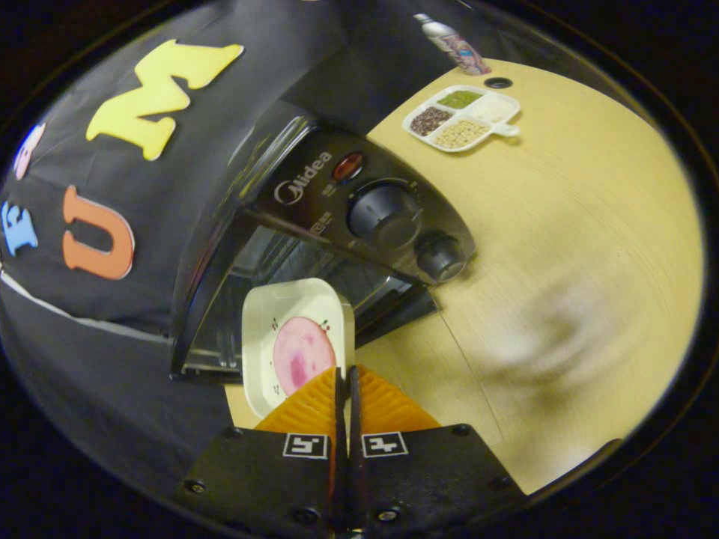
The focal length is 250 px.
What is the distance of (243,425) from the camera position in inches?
16.30

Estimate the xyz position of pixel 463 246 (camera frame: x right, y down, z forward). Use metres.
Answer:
(0.085, -0.021, 0.184)

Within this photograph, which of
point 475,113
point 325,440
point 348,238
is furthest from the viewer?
point 475,113

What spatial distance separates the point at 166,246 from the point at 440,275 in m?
0.649

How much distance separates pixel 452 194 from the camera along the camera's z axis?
0.851 feet

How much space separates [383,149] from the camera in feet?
0.335

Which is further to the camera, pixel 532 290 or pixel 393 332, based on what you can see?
pixel 393 332

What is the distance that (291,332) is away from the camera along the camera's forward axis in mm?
185

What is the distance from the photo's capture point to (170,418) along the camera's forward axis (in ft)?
1.645

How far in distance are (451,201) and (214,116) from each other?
48.6 centimetres

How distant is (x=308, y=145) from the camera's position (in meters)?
0.087

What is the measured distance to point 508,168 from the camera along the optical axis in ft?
0.701

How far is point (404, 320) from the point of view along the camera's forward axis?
0.751 feet

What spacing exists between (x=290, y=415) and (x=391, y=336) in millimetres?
188

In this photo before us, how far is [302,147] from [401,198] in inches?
2.13

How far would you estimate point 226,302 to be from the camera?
32.9cm

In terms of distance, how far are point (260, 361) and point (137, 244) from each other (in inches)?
22.23

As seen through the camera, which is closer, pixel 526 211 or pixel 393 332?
pixel 526 211

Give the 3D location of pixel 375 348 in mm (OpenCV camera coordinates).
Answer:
(20, 104, 267)

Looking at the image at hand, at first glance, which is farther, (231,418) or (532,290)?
(231,418)

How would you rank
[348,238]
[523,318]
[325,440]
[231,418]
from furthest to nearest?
[231,418] → [523,318] → [348,238] → [325,440]

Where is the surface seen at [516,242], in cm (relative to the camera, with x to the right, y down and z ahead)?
(15.1, -2.9, 19.5)

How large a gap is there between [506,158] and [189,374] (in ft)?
1.571
